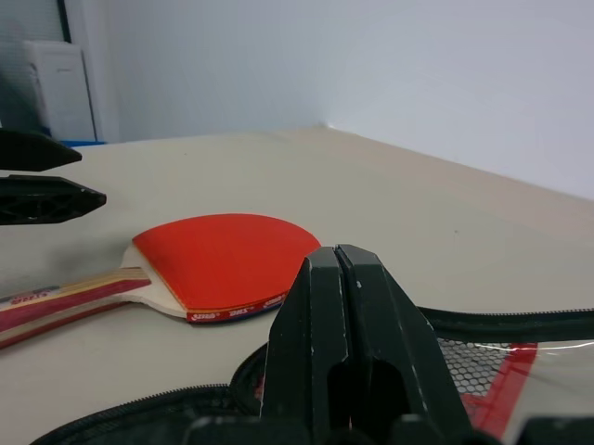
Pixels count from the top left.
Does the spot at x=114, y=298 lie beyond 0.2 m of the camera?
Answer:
Yes
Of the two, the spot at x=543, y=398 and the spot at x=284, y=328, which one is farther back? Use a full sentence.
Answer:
Ranking the spot at x=543, y=398 and the spot at x=284, y=328 by depth, the farther comes out as the spot at x=543, y=398.
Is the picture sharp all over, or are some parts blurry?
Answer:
The middle of the picture is fairly clear, but the dark shapes along the very bottom edge are blurry.
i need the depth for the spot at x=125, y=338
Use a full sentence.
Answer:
The camera sees the spot at x=125, y=338 at a depth of 0.227 m.
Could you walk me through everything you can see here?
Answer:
A table tennis paddle with a red rubber face and a striped handle lies on a pale tabletop. In front of it are dark gripper fingers and an open item with black zipper edging, some mesh and a red strip, while more dark fingertips poke in from the left. Behind the table is a plain pale wall, with a white boxy object in the far left corner.
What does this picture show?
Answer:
It shows a red table tennis paddle on a pale table beside a zippered item, with dark gripper fingers in the foreground.
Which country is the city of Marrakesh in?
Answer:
Marrakesh is in Morocco.
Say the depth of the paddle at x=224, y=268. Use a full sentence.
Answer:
The distance between the lens and the paddle at x=224, y=268 is 0.282 m.
